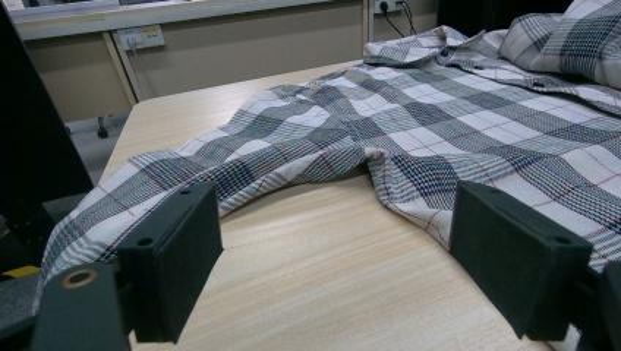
### Please tell me the depth of pixel [114, 168] as seen from the camera.
A. 139 mm
B. 280 mm
B.

### Please tell me the depth of pixel [57, 212] as seen from the camera.
A. 2784 mm
B. 5582 mm
C. 11193 mm
D. 1388 mm
D.

### Please tell me the depth of pixel [242, 322] as seen from the camera.
A. 693 mm
B. 1523 mm
C. 143 mm
D. 315 mm
C.

### Please tell me the depth of pixel [72, 76] as seen from the camera.
A. 1358 mm
B. 2758 mm
A.

